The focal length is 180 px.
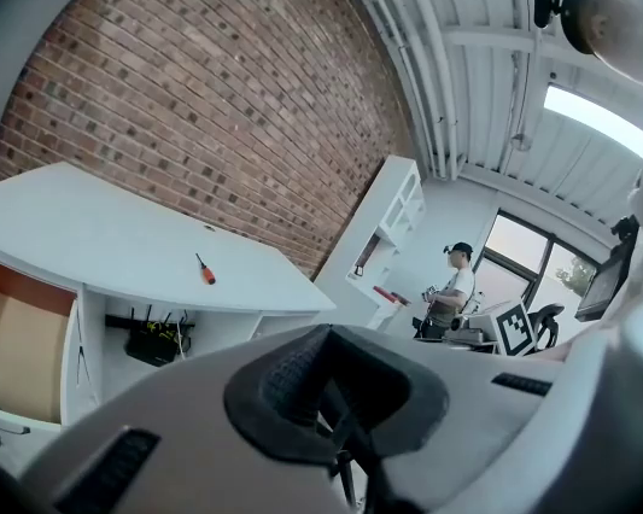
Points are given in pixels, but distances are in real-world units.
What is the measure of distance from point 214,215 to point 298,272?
546 mm

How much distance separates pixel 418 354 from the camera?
0.073 meters

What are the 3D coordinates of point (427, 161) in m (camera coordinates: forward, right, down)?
(2.181, 1.541, -1.363)

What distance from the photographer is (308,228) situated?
1.364 m

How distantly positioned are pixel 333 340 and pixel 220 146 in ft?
3.149

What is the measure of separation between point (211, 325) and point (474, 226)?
299.5 cm

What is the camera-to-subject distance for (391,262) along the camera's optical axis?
2.096 meters

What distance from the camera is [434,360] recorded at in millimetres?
66

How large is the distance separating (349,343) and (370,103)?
5.417ft

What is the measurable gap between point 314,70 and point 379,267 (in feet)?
6.242

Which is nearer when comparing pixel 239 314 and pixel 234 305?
pixel 234 305

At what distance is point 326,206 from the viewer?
1.375 m

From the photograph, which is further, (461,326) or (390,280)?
(390,280)

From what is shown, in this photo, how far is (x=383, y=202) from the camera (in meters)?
1.426

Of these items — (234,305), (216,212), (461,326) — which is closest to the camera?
(461,326)

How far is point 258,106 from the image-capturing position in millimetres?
706

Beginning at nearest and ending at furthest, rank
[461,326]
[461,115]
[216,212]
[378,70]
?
[461,326] < [216,212] < [378,70] < [461,115]

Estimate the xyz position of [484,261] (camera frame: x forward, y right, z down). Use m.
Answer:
(2.223, 2.467, 0.126)

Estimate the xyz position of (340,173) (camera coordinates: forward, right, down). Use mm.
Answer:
(1295, 146, -639)

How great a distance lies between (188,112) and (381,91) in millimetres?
1437

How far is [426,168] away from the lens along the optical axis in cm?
236.7

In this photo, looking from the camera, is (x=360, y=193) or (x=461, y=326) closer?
(x=461, y=326)

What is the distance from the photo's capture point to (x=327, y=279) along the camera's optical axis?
157.6 centimetres
